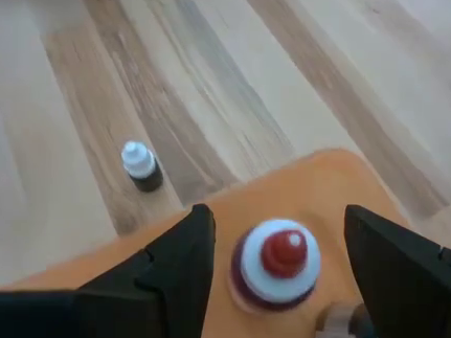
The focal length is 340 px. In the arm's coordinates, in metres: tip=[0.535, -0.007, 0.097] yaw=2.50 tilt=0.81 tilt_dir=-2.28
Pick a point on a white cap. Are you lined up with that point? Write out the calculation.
White cap: at (138, 158)
Going straight down, the gripper lands at: (275, 228)
Gap right in the image ≈ -0.068 m
Gap up in the image ≈ 0.053 m
Image right, in the arm's axes = (cos(yaw), sin(yaw)) = (cos(2.50), sin(2.50)) = (-0.801, 0.598)
Image up, in the arm's axes = (-sin(yaw), cos(yaw)) = (-0.598, -0.801)
Move = gap right × image right + gap up × image up = -0.068 × (-0.801, 0.598) + 0.053 × (-0.598, -0.801) = (0.023, -0.083) m
Goal = tip + move = (0.535, -0.007) + (0.023, -0.083) = (0.558, -0.090) m
Length of the move = √(0.023² + (-0.083)²) = 0.086 m
Lined up (within 0.02 m)? 0.086 ≥ 0.02, so no
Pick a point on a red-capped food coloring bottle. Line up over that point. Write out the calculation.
Red-capped food coloring bottle: at (275, 261)
Going straight down, the gripper lands at: (275, 228)
Gap right in the image ≈ 0.000 m
Gap up in the image ≈ -0.011 m
Image right, in the arm's axes = (cos(yaw), sin(yaw)) = (cos(2.50), sin(2.50)) = (-0.801, 0.598)
Image up, in the arm's axes = (-sin(yaw), cos(yaw)) = (-0.598, -0.801)
Move = gap right × image right + gap up × image up = 0.000 × (-0.801, 0.598) + (-0.011) × (-0.598, -0.801) = (0.007, 0.009) m
Goal = tip + move = (0.535, -0.007) + (0.007, 0.009) = (0.542, 0.002) m
Length of the move = √(0.007² + 0.009²) = 0.011 m
Lined up before moving (within 0.02 m)? 0.011 < 0.02, so yes
